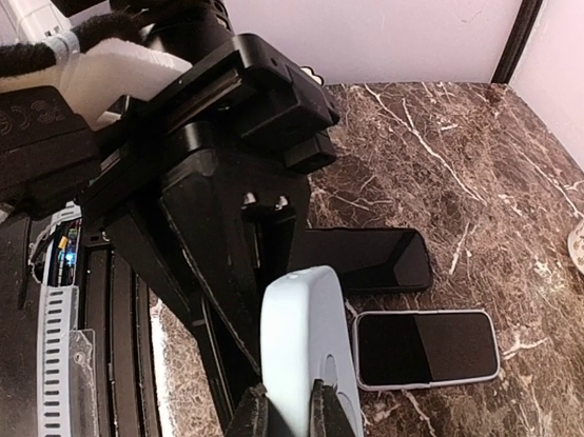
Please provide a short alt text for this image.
A pale object in a gripper near black equipment and phones on a brown marbled surface.
The dark phone at [366, 260] is how far from the camera (millimeters)?
365 mm
Need depth of the pale-rimmed phone at [427, 348] from the camera. In millimeters, please.
310 mm
Calculate the distance from the pale-rimmed phone at [427, 348] to the dark phone at [366, 260]. In millimeters, please.
109 mm
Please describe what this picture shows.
The picture shows a black mechanical device and a pale, rounded object held at the bottom edge, above a brown marbled surface on which two phones are lying.
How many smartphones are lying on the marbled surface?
Two smartphones.
